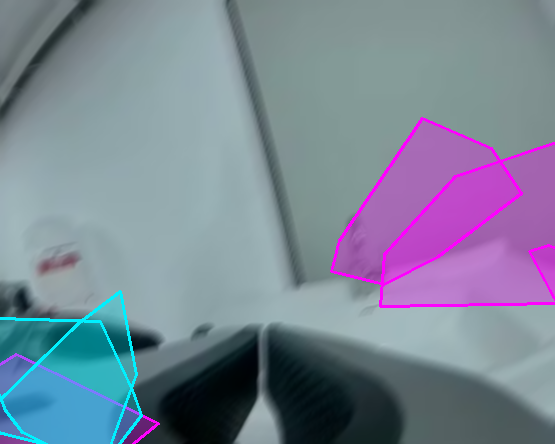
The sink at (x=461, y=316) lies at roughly 55.2cm from the camera.
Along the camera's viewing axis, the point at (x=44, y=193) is 115.5cm out.
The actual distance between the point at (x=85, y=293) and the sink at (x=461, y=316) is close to 157.5cm.
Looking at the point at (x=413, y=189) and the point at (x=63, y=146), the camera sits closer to the point at (x=413, y=189).
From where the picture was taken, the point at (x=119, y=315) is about 106.0cm away.
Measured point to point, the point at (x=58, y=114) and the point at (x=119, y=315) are 128.0cm apart.
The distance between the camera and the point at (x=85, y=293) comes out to 98.7cm.
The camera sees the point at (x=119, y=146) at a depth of 93.7cm.
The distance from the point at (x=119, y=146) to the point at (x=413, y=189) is 126.2cm.
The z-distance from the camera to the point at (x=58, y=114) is 104.9cm.
